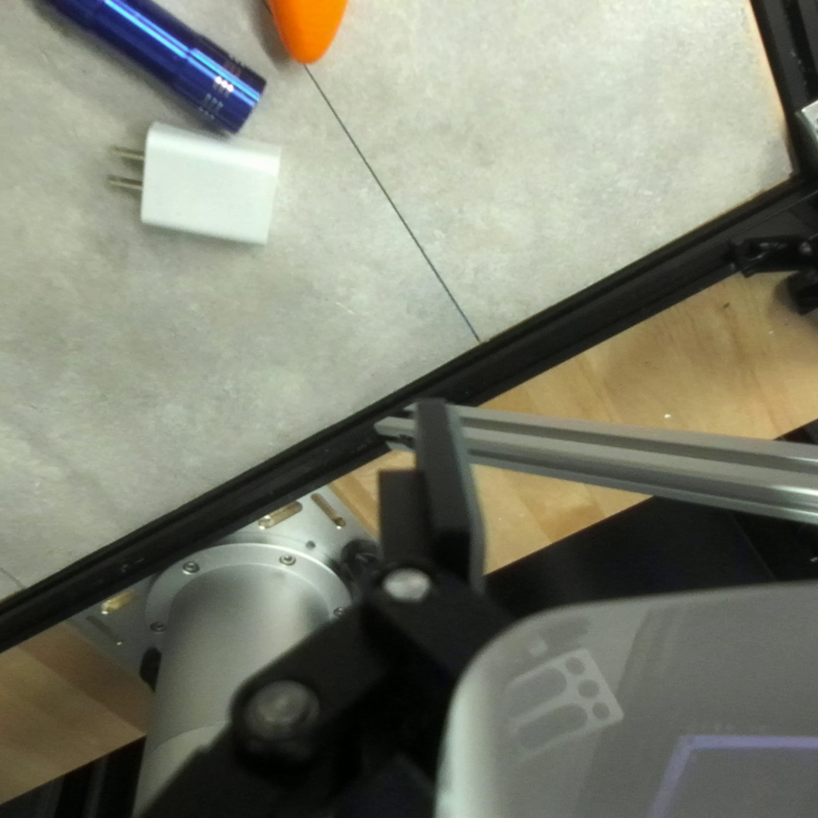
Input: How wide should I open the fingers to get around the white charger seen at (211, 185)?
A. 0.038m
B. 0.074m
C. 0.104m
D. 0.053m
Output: D
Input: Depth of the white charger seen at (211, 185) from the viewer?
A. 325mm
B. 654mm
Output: A
